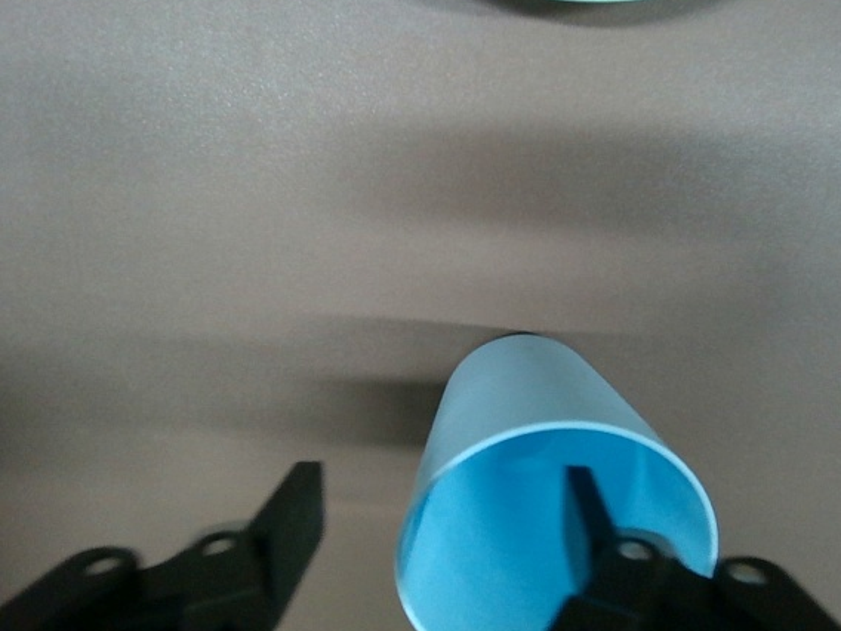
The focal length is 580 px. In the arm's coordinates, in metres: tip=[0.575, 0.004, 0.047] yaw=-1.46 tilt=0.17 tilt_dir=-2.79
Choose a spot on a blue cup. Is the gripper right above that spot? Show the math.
Blue cup: pixel (484, 571)
Spot straight below the gripper: (442, 495)
Gap right in the picture ≈ 0.012 m
Gap up in the picture ≈ -0.022 m
Picture right, in the arm's axes = (cos(yaw), sin(yaw)) = (cos(-1.46), sin(-1.46)) = (0.111, -0.994)
Picture up, in the arm's axes = (-sin(yaw), cos(yaw)) = (0.994, 0.111)
Move = gap right · picture right + gap up · picture up = 0.012 · (0.111, -0.994) + (-0.022) · (0.994, 0.111) = (-0.021, -0.014) m
Goal = tip + move = (0.575, 0.004) + (-0.021, -0.014) = (0.554, -0.010) m
Length of the move = √((-0.021)² + (-0.014)²) = 0.025 m
Lined up (within 0.02 m)? 0.025 ≥ 0.02, so no
